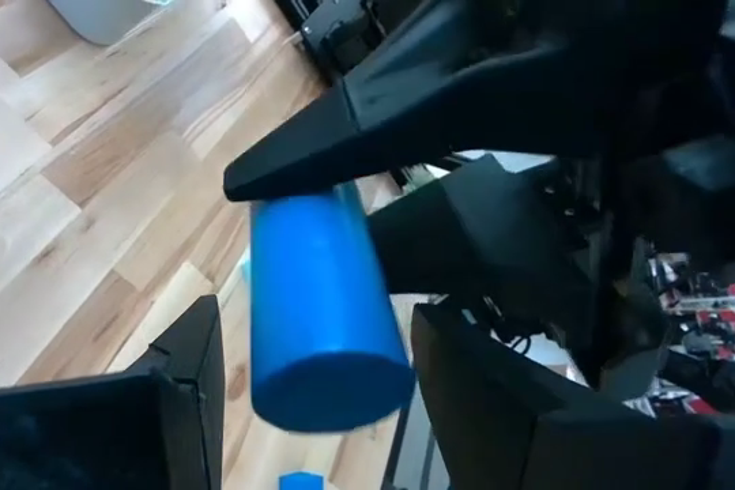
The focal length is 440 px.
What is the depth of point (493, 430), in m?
0.070
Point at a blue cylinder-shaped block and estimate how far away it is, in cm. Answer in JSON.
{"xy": [330, 365], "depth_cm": 7.4}
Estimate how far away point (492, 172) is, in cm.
13.5
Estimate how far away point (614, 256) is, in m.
0.109
